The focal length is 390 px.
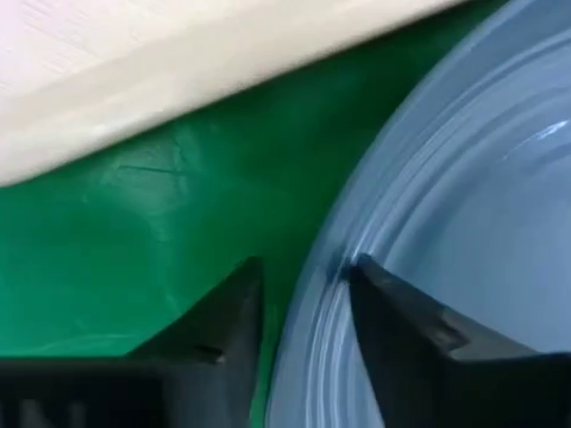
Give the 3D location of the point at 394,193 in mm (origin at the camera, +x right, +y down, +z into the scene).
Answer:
(30, -6, 105)

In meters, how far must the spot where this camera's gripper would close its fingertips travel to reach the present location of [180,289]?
0.040

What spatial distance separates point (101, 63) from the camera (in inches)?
4.02

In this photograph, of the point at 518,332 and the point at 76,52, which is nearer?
the point at 76,52

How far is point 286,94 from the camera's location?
106 mm

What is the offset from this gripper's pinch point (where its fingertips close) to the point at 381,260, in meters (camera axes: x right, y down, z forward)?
(0.018, -0.006, 0.001)

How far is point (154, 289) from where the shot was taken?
111 mm

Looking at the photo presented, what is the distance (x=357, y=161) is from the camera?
0.356ft

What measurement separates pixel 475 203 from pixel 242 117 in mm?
72

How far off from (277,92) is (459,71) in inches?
1.88

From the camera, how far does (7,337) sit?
0.373 ft

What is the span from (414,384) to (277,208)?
0.059 m

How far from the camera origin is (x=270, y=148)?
0.358 ft

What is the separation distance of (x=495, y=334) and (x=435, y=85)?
2.55 inches

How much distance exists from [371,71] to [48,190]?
95 millimetres

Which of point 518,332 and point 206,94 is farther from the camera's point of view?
point 518,332

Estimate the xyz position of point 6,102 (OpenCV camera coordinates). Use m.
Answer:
(-0.074, -0.030, 0.101)

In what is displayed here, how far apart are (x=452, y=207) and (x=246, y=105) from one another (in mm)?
66

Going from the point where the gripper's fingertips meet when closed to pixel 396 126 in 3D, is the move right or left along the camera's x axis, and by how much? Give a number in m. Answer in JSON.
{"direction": "right", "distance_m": 0.020}

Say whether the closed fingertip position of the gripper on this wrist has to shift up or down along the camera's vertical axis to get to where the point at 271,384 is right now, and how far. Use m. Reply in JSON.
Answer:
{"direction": "down", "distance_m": 0.031}

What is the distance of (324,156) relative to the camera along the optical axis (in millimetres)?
109

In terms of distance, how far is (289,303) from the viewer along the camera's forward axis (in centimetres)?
11.2

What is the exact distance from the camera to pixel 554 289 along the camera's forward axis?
12.1cm

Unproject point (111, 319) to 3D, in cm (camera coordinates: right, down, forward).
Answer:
(-5.1, 3.1, 11.0)
